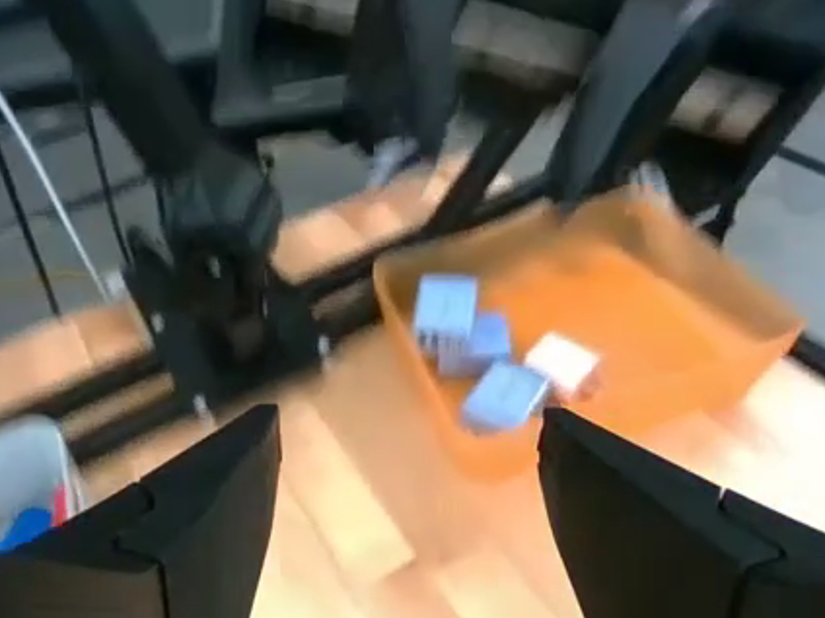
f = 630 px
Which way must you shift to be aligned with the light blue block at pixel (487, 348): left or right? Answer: Right
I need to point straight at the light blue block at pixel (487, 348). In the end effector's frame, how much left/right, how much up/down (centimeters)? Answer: 9.4 centimeters right; 12.6 centimeters down
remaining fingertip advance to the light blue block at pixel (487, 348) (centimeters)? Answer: 34.7 centimeters
